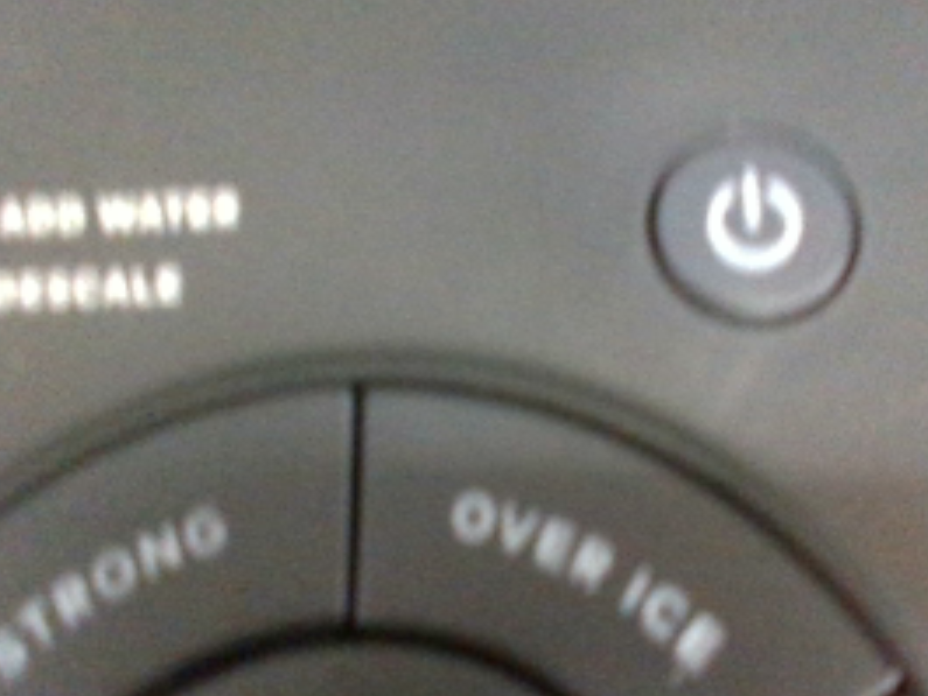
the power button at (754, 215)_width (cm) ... 1.2
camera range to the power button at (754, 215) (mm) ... 65
